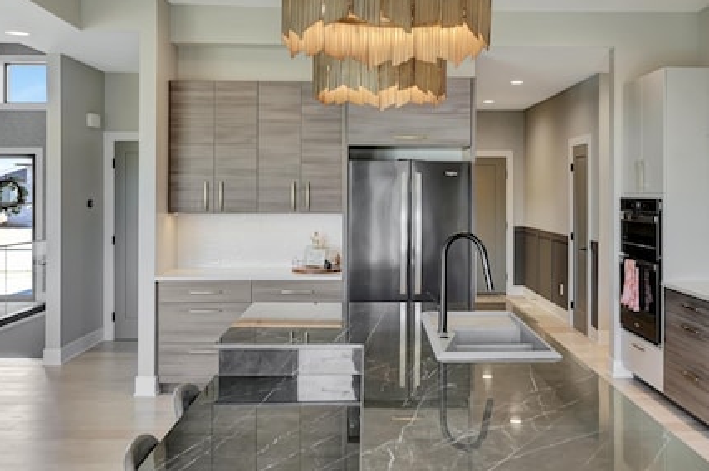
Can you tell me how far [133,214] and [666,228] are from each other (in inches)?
199

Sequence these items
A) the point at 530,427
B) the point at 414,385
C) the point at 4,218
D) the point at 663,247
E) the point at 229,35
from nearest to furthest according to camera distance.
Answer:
the point at 530,427 → the point at 414,385 → the point at 663,247 → the point at 229,35 → the point at 4,218

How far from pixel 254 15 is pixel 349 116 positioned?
3.52 feet

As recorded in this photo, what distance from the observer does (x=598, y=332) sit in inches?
271

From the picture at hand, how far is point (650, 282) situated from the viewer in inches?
186

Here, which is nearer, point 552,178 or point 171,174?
point 171,174

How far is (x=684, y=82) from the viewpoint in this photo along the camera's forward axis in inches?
181

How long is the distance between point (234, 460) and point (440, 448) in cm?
67

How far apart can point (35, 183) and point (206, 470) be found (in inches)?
294

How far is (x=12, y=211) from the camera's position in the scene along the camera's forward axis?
885 centimetres

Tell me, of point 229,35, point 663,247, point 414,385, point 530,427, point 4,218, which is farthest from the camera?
point 4,218

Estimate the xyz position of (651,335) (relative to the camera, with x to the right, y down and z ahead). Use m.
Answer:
(2.08, 0.70, 4.75)

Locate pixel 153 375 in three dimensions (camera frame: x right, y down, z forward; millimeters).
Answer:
(-1455, 1019, 5210)

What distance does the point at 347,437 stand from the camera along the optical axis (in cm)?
208

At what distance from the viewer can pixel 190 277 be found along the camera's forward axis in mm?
5205

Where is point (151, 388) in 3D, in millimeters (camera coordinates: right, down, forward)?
(-1458, 1109, 5182)

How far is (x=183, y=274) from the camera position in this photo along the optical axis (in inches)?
212

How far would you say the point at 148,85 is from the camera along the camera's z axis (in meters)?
5.15

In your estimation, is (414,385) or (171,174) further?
(171,174)

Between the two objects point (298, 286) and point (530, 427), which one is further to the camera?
point (298, 286)

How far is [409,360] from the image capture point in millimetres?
2257

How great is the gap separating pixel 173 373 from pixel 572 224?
184 inches

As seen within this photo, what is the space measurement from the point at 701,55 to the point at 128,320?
585 centimetres
